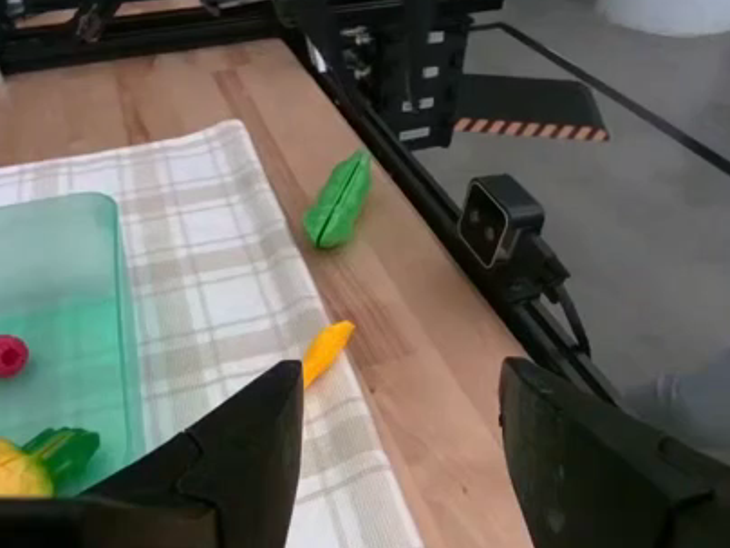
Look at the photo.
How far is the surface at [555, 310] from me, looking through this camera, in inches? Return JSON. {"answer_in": 40.8}
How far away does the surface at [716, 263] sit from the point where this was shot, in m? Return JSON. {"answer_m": 1.780}
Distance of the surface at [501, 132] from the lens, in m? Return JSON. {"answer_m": 2.288}
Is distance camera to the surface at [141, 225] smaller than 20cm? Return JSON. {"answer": false}
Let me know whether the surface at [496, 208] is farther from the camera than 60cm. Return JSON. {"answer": false}
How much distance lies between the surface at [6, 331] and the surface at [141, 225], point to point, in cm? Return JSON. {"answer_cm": 11.5}
